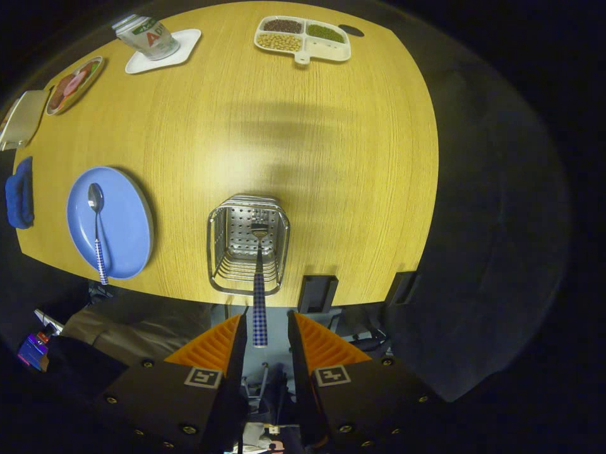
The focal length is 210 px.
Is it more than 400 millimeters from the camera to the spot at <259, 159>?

no

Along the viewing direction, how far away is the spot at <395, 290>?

350 millimeters

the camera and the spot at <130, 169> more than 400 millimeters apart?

no

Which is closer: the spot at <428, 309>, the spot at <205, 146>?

the spot at <205, 146>

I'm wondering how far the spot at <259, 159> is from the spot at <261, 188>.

46 millimeters

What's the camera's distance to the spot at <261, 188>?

278 millimeters

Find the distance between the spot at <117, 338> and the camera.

204 millimeters

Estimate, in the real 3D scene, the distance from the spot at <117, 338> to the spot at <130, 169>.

354 millimeters

